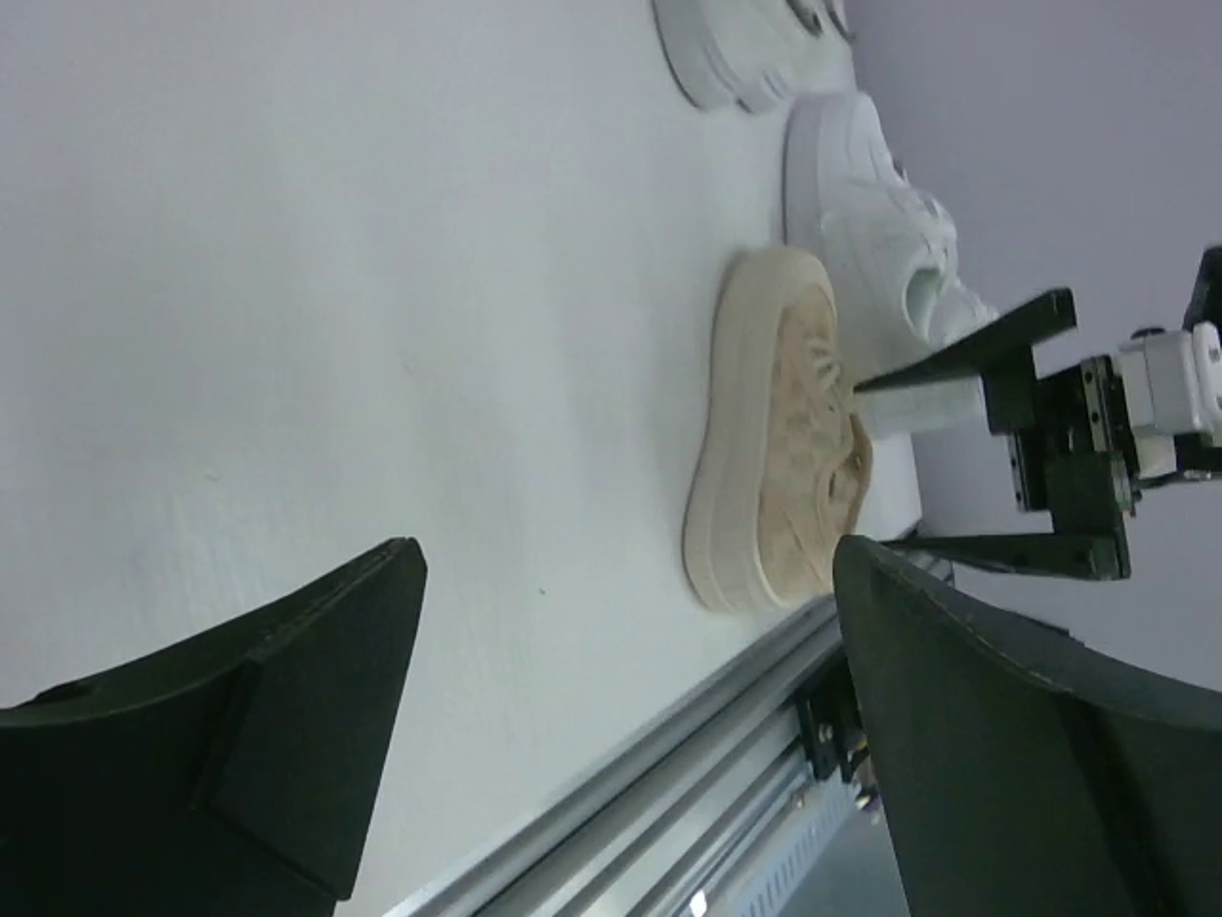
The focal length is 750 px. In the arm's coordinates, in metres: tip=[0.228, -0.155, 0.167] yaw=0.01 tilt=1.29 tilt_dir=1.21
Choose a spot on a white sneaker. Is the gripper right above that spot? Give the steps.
White sneaker: at (732, 48)
Where the gripper would land: (267, 586)
Error right in the picture: about 0.224 m
Error up in the picture: about 0.339 m
Picture right, in the arm's axes = (cos(yaw), sin(yaw)) = (cos(0.01), sin(0.01)) = (1.000, 0.010)
Picture up, in the arm's axes = (-sin(yaw), cos(yaw)) = (-0.010, 1.000)
Move = error right * picture right + error up * picture up = 0.224 * (1.000, 0.010) + 0.339 * (-0.010, 1.000) = (0.221, 0.341) m
Target = tip + move = (0.228, -0.155) + (0.221, 0.341) = (0.449, 0.186) m
Distance to move = sqrt(0.221^2 + 0.341^2) = 0.406 m
Lined up (within 0.02 m)? 0.406 >= 0.02, so no
